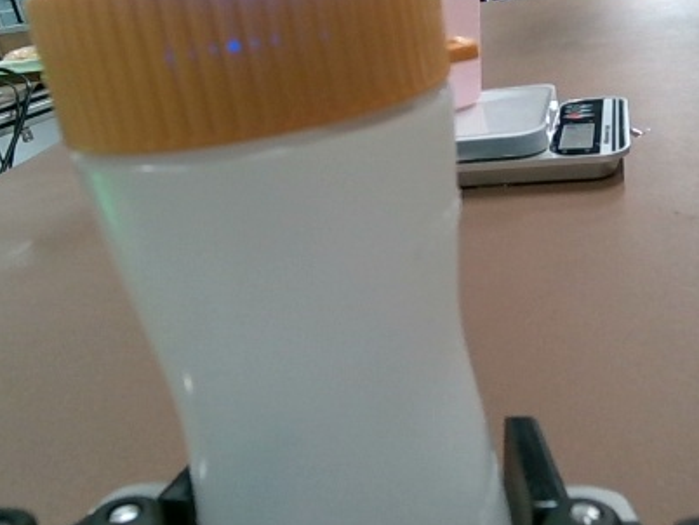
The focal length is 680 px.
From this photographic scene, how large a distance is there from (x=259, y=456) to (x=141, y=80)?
56mm

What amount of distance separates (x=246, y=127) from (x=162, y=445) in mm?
218

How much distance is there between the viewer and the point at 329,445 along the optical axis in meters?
0.101

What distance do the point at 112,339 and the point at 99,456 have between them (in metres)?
0.094

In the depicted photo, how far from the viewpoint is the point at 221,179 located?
0.262 feet

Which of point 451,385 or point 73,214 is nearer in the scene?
point 451,385

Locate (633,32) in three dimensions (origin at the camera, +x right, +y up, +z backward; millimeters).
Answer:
(386, 313, -853)

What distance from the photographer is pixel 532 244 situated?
0.353 m

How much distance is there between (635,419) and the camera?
8.73 inches

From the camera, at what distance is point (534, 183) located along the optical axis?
0.429 meters

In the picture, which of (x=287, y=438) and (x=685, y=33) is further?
(x=685, y=33)

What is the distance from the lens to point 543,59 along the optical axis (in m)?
0.790

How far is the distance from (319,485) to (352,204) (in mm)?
44

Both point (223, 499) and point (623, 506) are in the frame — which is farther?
point (623, 506)

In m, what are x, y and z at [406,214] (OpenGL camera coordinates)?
(0.008, 0.007, -0.091)

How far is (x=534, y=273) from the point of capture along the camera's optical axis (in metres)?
0.324

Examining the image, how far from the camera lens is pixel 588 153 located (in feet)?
1.318

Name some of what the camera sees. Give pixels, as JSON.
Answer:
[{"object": "pink cup", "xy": [463, 42]}]
